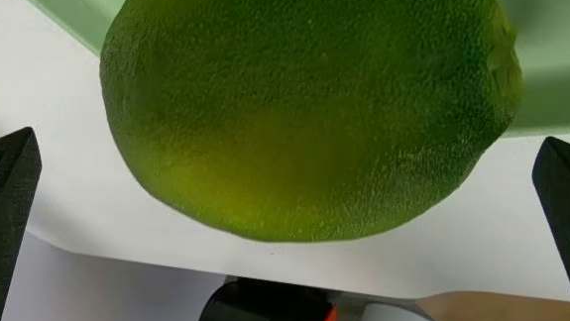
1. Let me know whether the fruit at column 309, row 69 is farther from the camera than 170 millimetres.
nope
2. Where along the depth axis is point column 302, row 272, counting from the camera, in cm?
roughly 37.4 centimetres
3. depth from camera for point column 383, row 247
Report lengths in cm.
roughly 28.9 centimetres
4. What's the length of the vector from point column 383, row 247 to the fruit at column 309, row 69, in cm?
roughly 20.1 centimetres
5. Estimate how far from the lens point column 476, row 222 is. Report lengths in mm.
roughly 234 millimetres
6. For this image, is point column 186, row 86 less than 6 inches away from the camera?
yep
